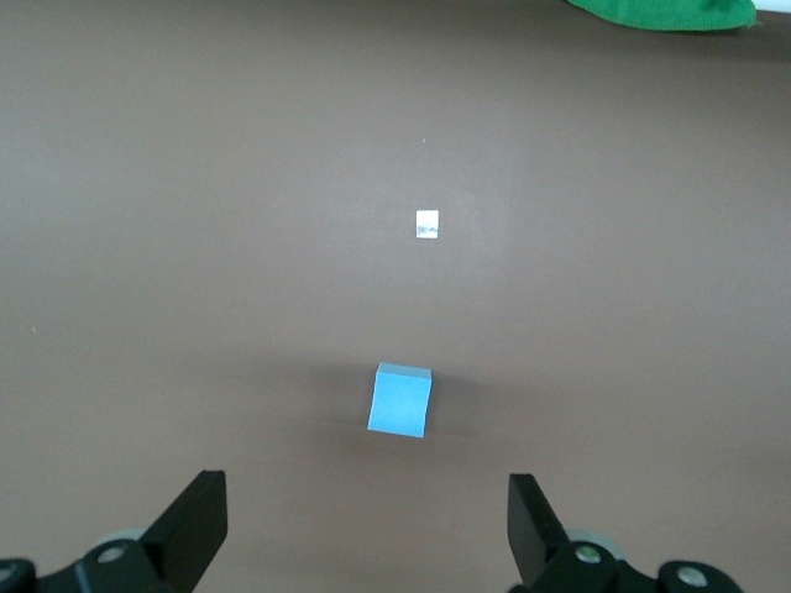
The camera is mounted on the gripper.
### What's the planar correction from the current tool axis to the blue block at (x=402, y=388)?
13 mm to the right, 56 mm down

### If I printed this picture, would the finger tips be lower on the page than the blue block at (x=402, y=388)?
Yes

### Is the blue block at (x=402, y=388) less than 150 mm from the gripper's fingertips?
No

